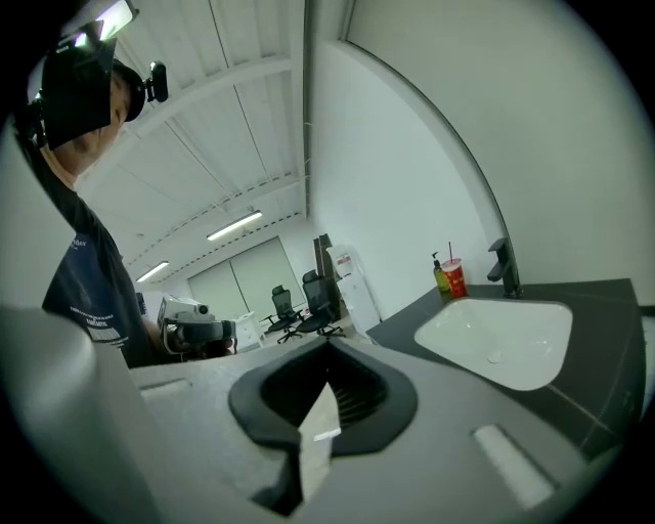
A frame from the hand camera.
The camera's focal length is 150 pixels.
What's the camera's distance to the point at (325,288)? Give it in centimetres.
223.7 cm

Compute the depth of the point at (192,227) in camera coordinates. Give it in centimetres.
210.2 cm

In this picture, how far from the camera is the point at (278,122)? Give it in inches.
52.3 in

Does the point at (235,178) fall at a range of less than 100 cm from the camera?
no

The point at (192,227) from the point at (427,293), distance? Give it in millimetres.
3219 mm

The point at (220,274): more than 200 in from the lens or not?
no

